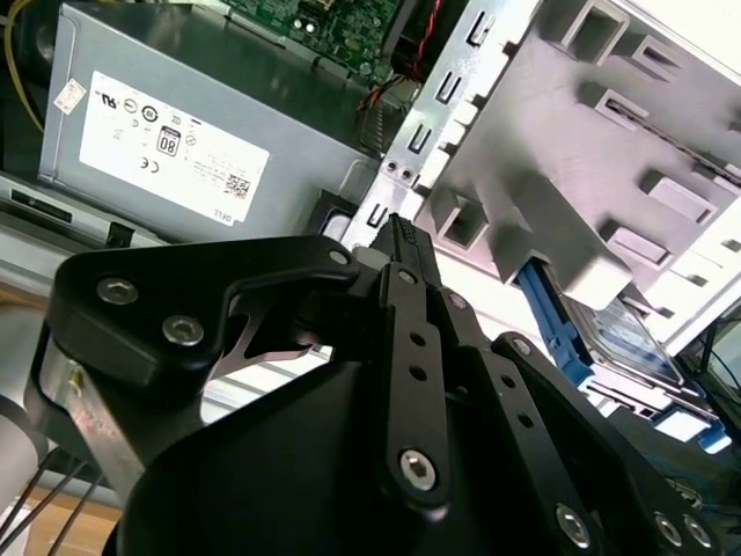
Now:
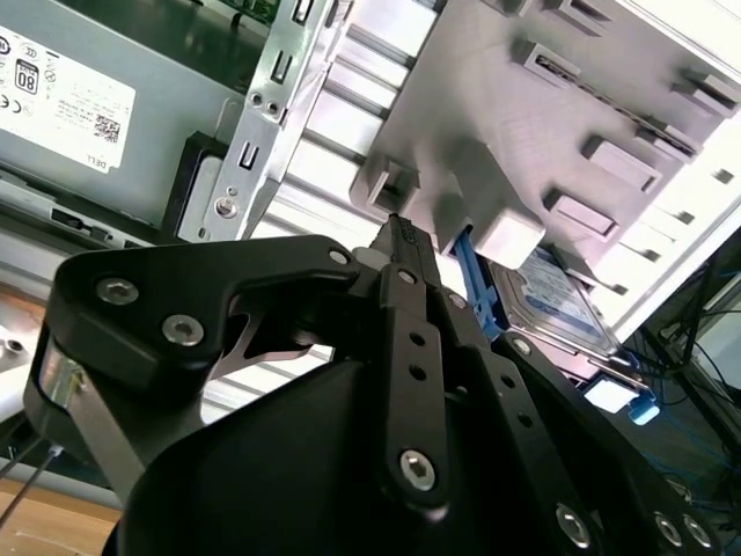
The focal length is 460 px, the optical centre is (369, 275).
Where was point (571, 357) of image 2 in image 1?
[648, 390]
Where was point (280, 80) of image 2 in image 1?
[417, 150]
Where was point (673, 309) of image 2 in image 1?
hidden
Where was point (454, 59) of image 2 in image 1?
[523, 100]
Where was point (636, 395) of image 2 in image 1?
[707, 425]
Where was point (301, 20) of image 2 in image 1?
[444, 99]
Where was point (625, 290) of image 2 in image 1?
[672, 313]
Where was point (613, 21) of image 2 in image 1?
[682, 68]
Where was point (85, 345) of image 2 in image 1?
on the gripper
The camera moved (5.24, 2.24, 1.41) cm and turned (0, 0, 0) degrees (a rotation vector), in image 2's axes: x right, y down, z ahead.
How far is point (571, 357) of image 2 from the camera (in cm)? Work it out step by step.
In image 1: (648, 390)
Lens distortion: small
Without the rotation = (648, 390) rotated by (0, 0, 0) degrees = (648, 390)
Disparity in x = 648 - 571 = 77 px
Pixels from centre = 648 - 369 = 279 px
Depth = (focal length × move right - pixels from centre × move ahead) / disparity = (460 × 5.24 - 279 × 1.41) / 77 = (2410.4 - 393.39) / 77 = 2017.01 / 77 = 26.2 cm
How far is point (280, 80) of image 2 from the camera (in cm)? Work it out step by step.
In image 1: (417, 150)
Lens distortion: small
Without the rotation = (417, 150) rotated by (0, 0, 0) degrees = (417, 150)
Disparity in x = 417 - 280 = 137 px
Pixels from centre = 417 - 369 = 48 px
Depth = (focal length × move right - pixels from centre × move ahead) / disparity = (460 × 5.24 - 48 × 1.41) / 137 = (2410.4 - 67.68) / 137 = 2342.72 / 137 = 17.1 cm
